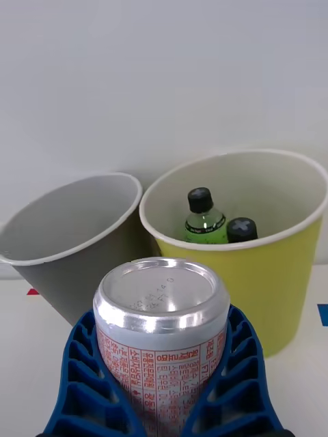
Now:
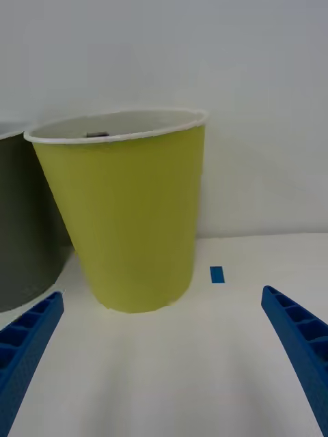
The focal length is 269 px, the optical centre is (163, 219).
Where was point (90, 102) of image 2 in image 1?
[185, 151]
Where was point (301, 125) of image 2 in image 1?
out of view
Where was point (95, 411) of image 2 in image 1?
out of view
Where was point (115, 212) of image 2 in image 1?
[236, 293]
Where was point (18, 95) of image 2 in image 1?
[115, 153]
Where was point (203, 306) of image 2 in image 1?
[317, 357]
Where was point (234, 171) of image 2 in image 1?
out of view
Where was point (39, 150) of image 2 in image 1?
[162, 242]
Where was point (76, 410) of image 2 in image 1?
out of view
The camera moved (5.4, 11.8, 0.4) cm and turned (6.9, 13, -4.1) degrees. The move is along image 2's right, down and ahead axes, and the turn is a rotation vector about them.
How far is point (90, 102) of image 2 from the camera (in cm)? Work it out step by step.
In image 1: (185, 151)
Lens distortion: small
With the camera's turn undone = (185, 151) rotated by (-6.9, -13, 4.1) degrees = (127, 184)
Shift in y = 184 − 102 = 82 px
Pixels from centre = 184 − 219 = -35 px
Depth = (focal length × move down − pixels from centre × move ahead) / shift = (269 × 11.8 − (-35) × 0.4) / 82 = (3174.2 − (-14)) / 82 = 3188.2 / 82 = 38.9 cm
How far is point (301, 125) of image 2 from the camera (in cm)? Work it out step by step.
In image 1: out of view, so can't triangulate
Depth ≈ 40.1 cm
